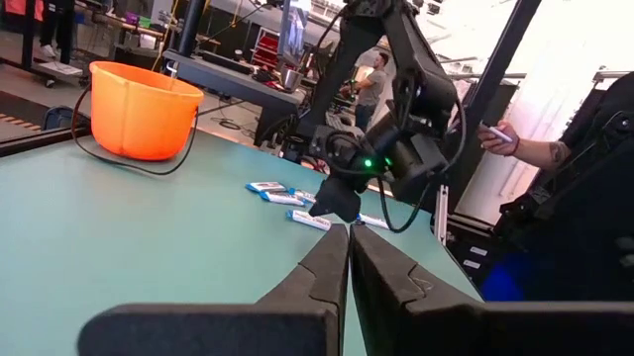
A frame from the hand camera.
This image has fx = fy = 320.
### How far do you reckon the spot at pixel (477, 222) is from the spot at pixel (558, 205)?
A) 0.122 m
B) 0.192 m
B) 0.192 m

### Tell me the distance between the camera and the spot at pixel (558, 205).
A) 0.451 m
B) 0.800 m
B) 0.800 m

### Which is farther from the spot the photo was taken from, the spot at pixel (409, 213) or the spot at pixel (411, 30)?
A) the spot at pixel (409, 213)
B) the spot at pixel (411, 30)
A) the spot at pixel (409, 213)

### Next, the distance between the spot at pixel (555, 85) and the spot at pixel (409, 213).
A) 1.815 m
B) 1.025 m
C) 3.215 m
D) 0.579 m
C) 3.215 m

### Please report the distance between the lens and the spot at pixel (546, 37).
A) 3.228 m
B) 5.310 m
A) 3.228 m

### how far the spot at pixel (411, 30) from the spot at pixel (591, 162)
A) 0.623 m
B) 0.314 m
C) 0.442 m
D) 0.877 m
A) 0.623 m

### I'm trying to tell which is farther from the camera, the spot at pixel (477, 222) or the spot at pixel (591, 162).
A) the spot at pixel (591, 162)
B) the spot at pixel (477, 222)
B) the spot at pixel (477, 222)

